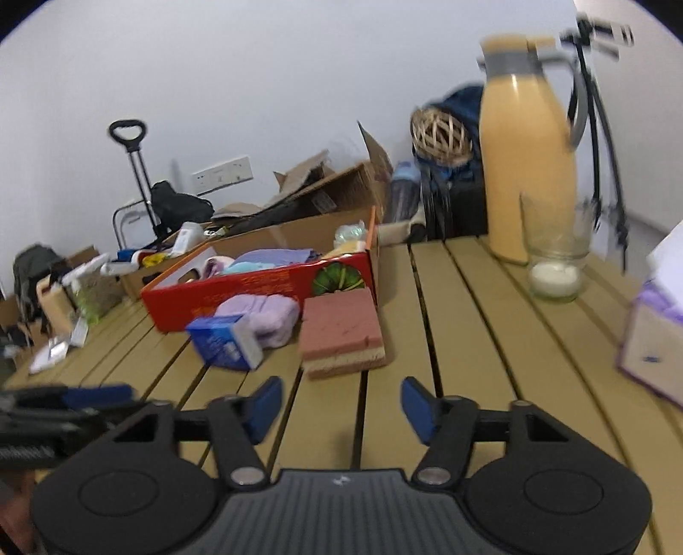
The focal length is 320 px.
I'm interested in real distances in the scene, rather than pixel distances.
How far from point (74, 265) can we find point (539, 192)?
6.339ft

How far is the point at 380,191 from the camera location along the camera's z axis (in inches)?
26.40

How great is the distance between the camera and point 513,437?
0.222 feet

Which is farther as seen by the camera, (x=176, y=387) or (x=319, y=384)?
(x=176, y=387)

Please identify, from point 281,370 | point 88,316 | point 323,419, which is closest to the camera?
point 323,419

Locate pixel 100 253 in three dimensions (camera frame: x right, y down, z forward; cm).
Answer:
(-123.6, -28.4, 125.3)

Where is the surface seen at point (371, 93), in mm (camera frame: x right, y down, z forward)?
(92, -706, 864)

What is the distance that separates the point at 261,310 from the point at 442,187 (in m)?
0.384

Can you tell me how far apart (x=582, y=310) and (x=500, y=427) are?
26.8 centimetres

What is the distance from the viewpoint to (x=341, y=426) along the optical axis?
0.217 meters

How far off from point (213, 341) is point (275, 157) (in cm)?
91.9

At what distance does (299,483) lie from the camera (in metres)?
0.054

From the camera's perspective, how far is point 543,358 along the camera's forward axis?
8.80 inches

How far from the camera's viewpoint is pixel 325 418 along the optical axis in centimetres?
22.7

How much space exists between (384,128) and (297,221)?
0.622 m

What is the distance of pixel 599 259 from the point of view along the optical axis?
33.9 cm

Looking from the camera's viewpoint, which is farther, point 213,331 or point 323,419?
point 213,331

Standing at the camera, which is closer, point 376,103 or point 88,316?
point 88,316

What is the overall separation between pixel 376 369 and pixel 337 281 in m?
0.112

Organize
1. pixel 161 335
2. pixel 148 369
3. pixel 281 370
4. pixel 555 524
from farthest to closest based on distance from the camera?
pixel 161 335 > pixel 148 369 > pixel 281 370 > pixel 555 524

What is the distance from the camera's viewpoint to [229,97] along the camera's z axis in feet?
2.969

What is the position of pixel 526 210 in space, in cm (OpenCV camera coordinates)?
(18.7, -10.0, 27.3)

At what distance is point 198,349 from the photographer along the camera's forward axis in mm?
308
